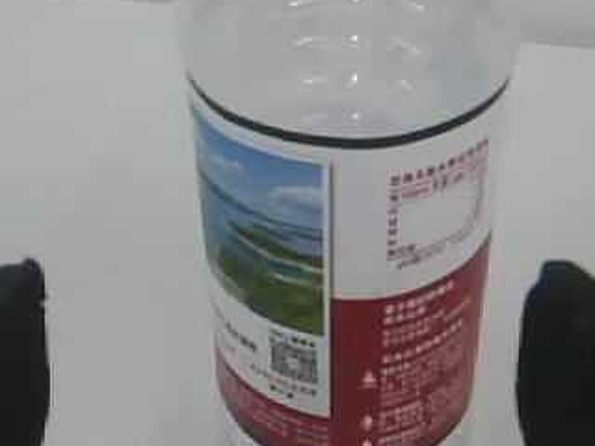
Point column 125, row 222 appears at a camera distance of 0.32 m.
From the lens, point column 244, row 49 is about 0.15 m away.
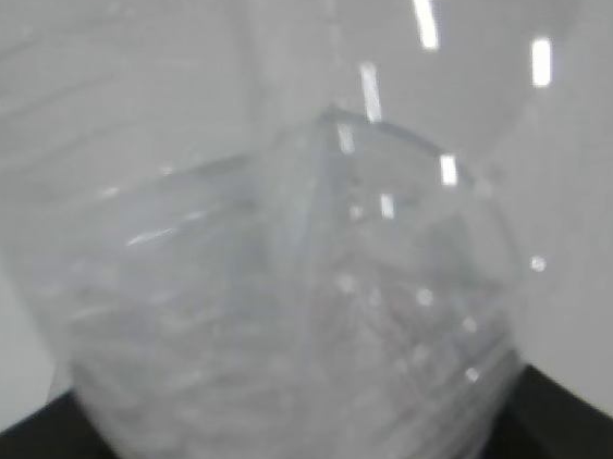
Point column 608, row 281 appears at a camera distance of 0.24 m.
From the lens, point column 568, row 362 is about 0.25 m away.
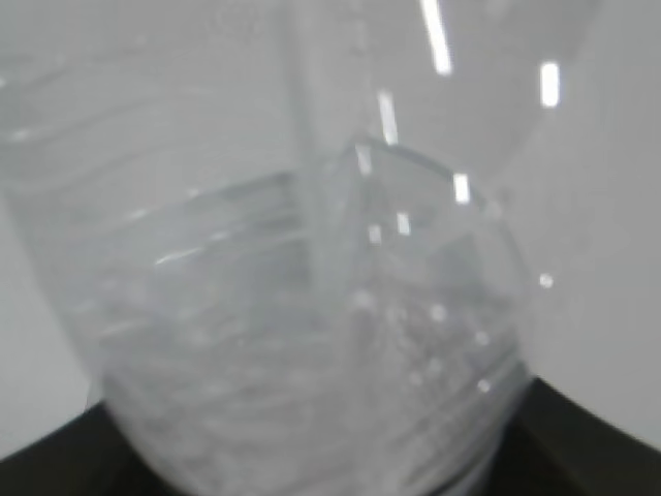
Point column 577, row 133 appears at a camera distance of 0.25 m.
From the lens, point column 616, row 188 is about 0.24 m away.
